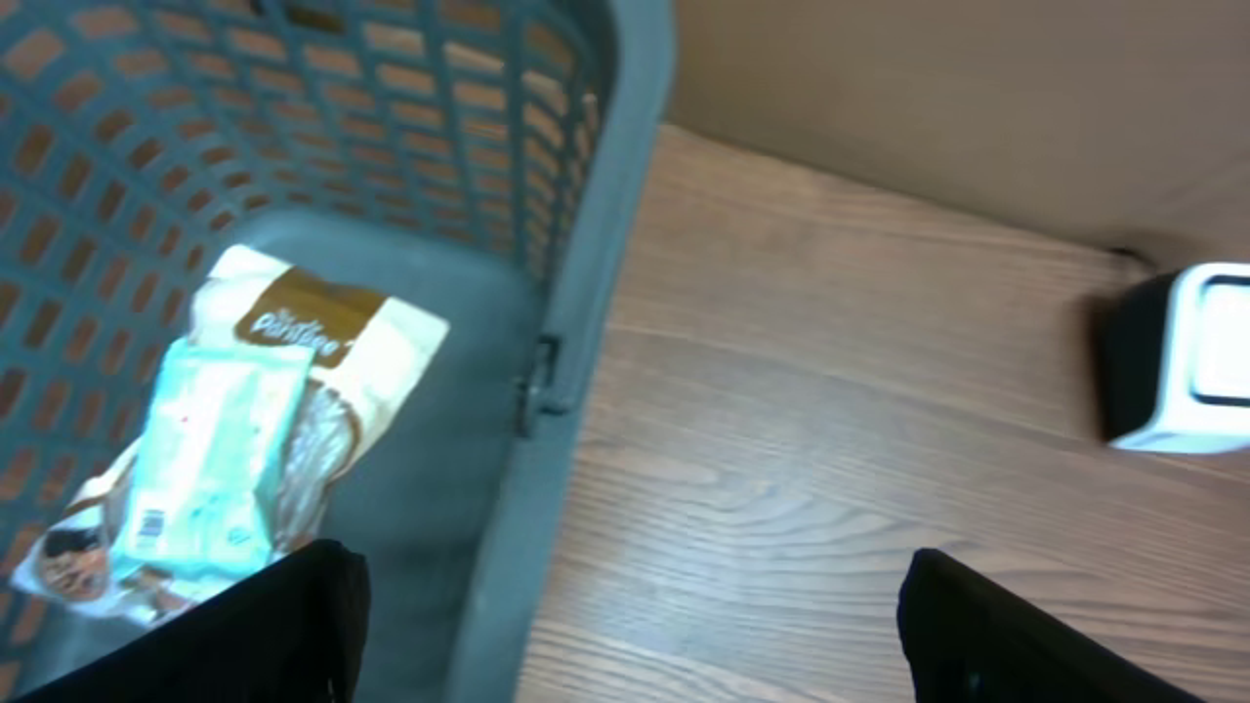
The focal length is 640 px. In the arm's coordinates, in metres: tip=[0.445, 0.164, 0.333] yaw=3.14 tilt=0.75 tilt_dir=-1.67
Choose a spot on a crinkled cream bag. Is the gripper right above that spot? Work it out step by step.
Crinkled cream bag: pixel (266, 305)
Spot straight below the gripper: (577, 551)
Error right in the image ≈ -0.201 m
Error up in the image ≈ 0.146 m
Image right, in the arm's axes = (cos(yaw), sin(yaw)) = (cos(3.14), sin(3.14)) = (-1.000, 0.002)
Image up, in the arm's axes = (-sin(yaw), cos(yaw)) = (-0.002, -1.000)
Move = error right * image right + error up * image up = -0.201 * (-1.000, 0.002) + 0.146 * (-0.002, -1.000) = (0.201, -0.146) m
Goal = tip + move = (0.445, 0.164) + (0.201, -0.146) = (0.646, 0.018) m
Length of the move = sqrt(0.201^2 + (-0.146)^2) = 0.248 m
Lined up (within 0.02 m)? 0.248 >= 0.02, so no
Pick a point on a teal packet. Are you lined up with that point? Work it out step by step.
Teal packet: pixel (198, 528)
Spot straight below the gripper: (577, 551)
Error right in the image ≈ -0.198 m
Error up in the image ≈ 0.010 m
Image right, in the arm's axes = (cos(yaw), sin(yaw)) = (cos(3.14), sin(3.14)) = (-1.000, 0.002)
Image up, in the arm's axes = (-sin(yaw), cos(yaw)) = (-0.002, -1.000)
Move = error right * image right + error up * image up = -0.198 * (-1.000, 0.002) + 0.010 * (-0.002, -1.000) = (0.198, -0.010) m
Goal = tip + move = (0.445, 0.164) + (0.198, -0.010) = (0.643, 0.154) m
Length of the move = sqrt(0.198^2 + (-0.010)^2) = 0.198 m
Lined up (within 0.02 m)? 0.198 >= 0.02, so no
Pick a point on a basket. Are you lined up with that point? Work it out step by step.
Basket: pixel (401, 139)
Spot straight below the gripper: (577, 551)
Error right in the image ≈ -0.101 m
Error up in the image ≈ 0.206 m
Image right, in the arm's axes = (cos(yaw), sin(yaw)) = (cos(3.14), sin(3.14)) = (-1.000, 0.002)
Image up, in the arm's axes = (-sin(yaw), cos(yaw)) = (-0.002, -1.000)
Move = error right * image right + error up * image up = -0.101 * (-1.000, 0.002) + 0.206 * (-0.002, -1.000) = (0.101, -0.206) m
Goal = tip + move = (0.445, 0.164) + (0.101, -0.206) = (0.546, -0.042) m
Length of the move = sqrt(0.101^2 + (-0.206)^2) = 0.229 m
Lined up (within 0.02 m)? 0.229 >= 0.02, so no
